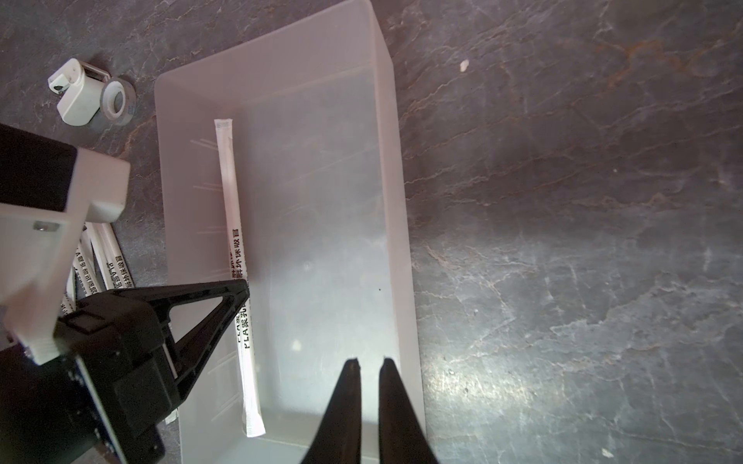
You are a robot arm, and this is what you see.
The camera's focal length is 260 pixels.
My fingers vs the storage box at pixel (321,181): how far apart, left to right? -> left by 38mm
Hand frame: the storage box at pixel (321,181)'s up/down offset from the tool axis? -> up by 25mm
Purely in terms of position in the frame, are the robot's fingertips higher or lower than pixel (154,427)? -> higher
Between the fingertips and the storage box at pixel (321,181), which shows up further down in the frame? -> the fingertips
